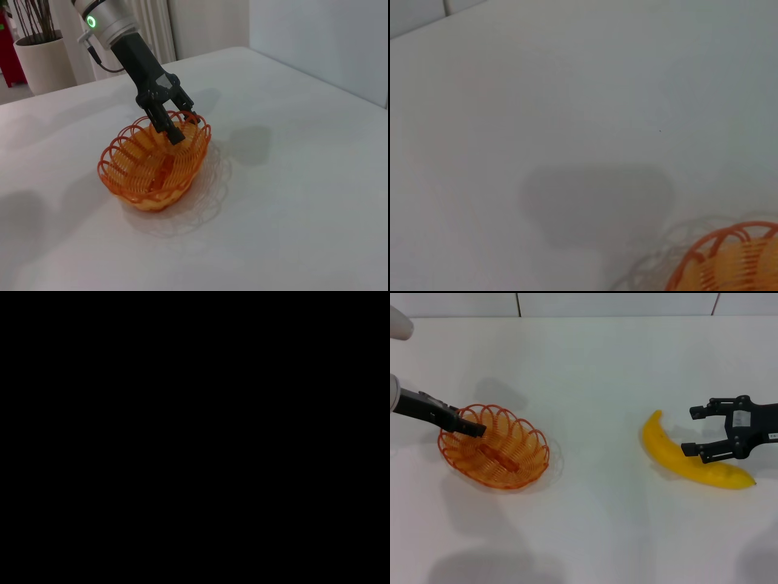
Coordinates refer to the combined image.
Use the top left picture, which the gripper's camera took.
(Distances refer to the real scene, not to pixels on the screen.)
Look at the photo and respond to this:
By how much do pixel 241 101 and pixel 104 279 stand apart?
37.8 centimetres

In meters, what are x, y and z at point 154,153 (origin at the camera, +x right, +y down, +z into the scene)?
(-0.058, 0.010, 0.489)

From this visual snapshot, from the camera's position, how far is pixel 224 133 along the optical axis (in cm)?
53.1

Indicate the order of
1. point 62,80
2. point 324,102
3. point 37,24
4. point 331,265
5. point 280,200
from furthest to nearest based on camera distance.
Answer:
1. point 37,24
2. point 62,80
3. point 324,102
4. point 280,200
5. point 331,265

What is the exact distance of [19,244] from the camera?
1.269 feet

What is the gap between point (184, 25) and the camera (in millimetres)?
1852

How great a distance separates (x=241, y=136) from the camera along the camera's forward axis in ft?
1.702

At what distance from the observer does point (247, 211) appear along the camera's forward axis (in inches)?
15.22

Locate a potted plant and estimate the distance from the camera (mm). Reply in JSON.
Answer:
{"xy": [39, 63], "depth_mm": 1830}

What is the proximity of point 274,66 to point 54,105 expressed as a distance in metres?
0.435

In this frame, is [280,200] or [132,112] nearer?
[280,200]

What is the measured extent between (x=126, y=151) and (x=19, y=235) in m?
0.153

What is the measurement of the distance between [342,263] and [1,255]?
0.328m

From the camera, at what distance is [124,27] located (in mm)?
429

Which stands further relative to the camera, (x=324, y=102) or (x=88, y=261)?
(x=324, y=102)

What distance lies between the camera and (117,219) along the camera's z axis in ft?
1.316

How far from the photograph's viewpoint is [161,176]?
17.84 inches

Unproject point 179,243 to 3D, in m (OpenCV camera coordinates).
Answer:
(-0.018, 0.095, 0.360)
